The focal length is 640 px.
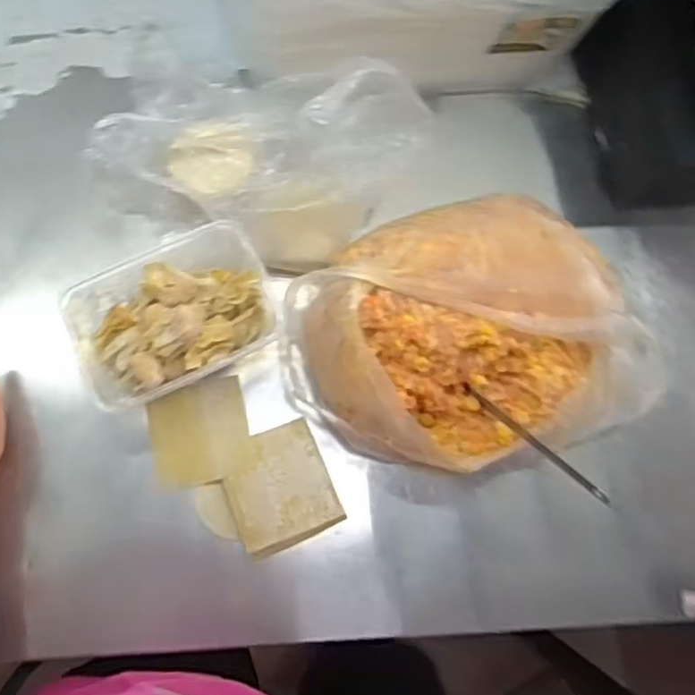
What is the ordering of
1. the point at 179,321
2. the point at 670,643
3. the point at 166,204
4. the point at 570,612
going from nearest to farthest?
the point at 179,321, the point at 166,204, the point at 570,612, the point at 670,643

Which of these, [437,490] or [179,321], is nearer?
[179,321]

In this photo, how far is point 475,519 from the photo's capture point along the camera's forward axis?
1.970 ft

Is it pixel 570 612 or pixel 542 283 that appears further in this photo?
pixel 570 612

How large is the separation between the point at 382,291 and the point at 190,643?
309 mm

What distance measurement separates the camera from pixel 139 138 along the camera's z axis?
21.81 inches

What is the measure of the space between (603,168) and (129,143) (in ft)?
1.526

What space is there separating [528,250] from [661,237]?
0.635 ft

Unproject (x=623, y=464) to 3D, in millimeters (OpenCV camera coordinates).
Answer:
(214, 85, 604)

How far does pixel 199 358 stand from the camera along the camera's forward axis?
0.512 meters

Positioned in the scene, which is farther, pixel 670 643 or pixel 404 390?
pixel 670 643

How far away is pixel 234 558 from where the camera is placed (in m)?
0.544

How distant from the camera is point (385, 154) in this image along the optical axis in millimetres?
486

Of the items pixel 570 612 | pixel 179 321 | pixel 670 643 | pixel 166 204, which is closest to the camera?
pixel 179 321

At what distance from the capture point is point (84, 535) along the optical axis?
53.1 centimetres

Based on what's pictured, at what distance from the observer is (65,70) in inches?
23.14

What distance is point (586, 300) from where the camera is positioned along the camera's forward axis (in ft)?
1.742

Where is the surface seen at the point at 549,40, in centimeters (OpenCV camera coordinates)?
(18.3, -28.3, 59.0)

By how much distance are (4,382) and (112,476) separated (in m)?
0.132

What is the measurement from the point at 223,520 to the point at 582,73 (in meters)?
0.550

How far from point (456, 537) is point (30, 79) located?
1.926 ft

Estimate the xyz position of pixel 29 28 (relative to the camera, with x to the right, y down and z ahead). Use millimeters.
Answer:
(-341, -343, 592)

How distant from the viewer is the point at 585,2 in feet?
1.743
